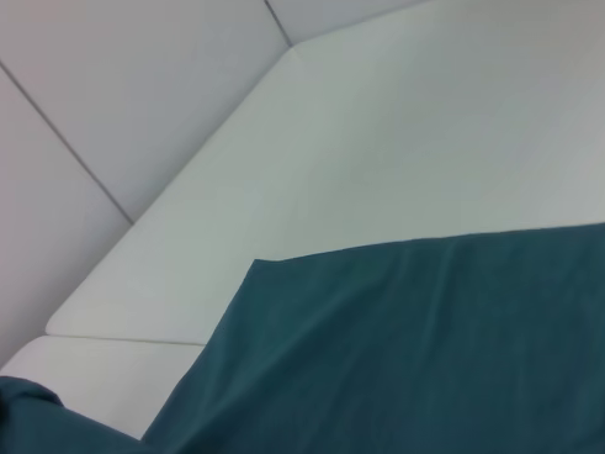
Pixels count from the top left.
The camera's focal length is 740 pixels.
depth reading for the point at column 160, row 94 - 1097 mm
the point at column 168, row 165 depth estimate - 1106 mm
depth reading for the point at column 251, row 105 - 1132 mm
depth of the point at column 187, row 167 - 1077 mm
